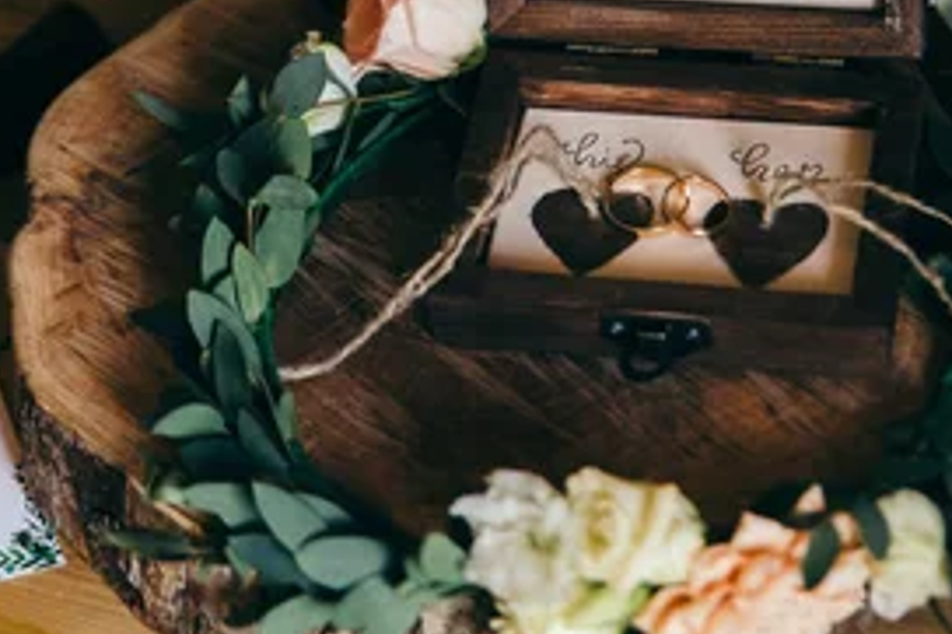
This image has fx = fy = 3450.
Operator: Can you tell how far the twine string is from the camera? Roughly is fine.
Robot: 36 inches
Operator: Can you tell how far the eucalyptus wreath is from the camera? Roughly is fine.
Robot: 34 inches
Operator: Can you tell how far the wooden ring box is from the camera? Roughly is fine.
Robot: 37 inches
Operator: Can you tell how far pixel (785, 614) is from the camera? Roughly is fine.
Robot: 34 inches
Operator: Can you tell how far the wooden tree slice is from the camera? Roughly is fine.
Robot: 36 inches
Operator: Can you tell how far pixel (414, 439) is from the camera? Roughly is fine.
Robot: 36 inches
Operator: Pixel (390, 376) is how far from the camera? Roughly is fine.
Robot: 37 inches
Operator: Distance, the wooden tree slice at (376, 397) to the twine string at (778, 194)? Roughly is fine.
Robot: 5 inches
